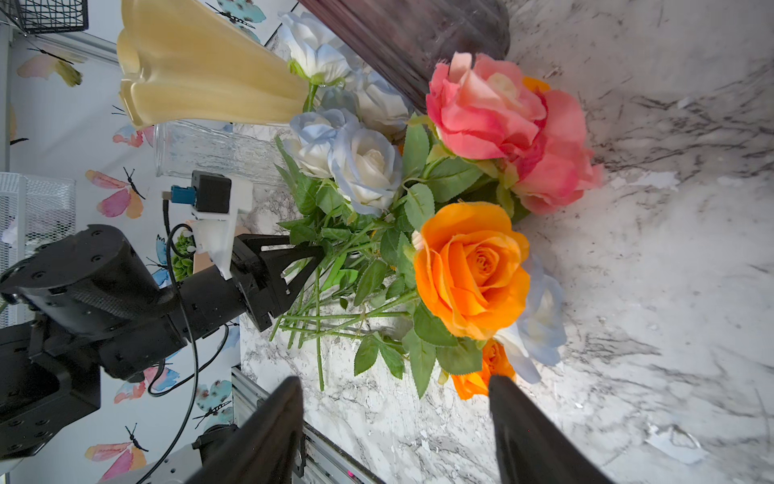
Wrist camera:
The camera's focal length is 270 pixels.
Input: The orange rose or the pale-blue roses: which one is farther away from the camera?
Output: It would be the pale-blue roses.
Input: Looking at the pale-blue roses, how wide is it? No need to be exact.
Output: 6 centimetres or so.
